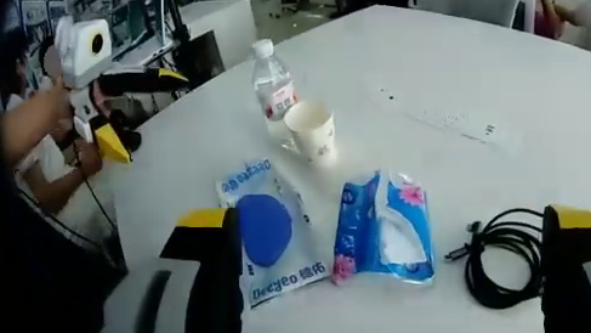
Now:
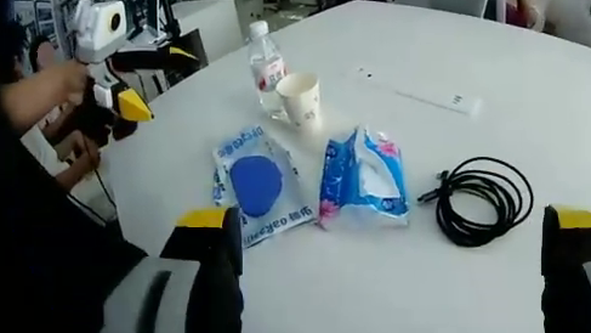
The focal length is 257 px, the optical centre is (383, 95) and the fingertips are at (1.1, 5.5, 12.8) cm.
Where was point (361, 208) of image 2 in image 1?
[382, 275]
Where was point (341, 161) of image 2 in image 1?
[359, 209]
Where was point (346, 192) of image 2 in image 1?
[364, 253]
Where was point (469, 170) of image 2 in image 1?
[504, 222]
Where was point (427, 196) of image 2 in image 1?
[456, 253]
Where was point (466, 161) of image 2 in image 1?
[502, 212]
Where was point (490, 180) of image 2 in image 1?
[526, 233]
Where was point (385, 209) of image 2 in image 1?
[408, 273]
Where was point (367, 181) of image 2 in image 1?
[389, 244]
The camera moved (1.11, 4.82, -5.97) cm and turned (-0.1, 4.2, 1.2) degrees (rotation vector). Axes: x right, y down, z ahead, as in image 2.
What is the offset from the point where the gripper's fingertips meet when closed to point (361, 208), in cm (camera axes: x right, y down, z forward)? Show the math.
Match in image 1: (382, 275)
Lens distortion: too large to triangulate
Depth by eye ~ 26.1 cm
Right of the camera ~ -2.4 cm
Down from the camera ~ 12.3 cm
From the fingertips = (right, down, depth) - fingertips = (-2.4, 12.3, 26.1) - (1.1, 5.5, 12.8) = (-3.5, 6.8, 13.3) cm
Between the fingers? no
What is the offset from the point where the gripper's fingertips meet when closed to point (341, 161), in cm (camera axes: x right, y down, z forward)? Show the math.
Match in image 1: (359, 209)
Lens distortion: too large to triangulate
Depth by eye ~ 34.6 cm
Right of the camera ~ -5.9 cm
Down from the camera ~ 9.1 cm
From the fingertips = (right, down, depth) - fingertips = (-5.9, 9.1, 34.6) - (1.1, 5.5, 12.8) = (-7.0, 3.6, 21.8) cm
Between the fingers? no
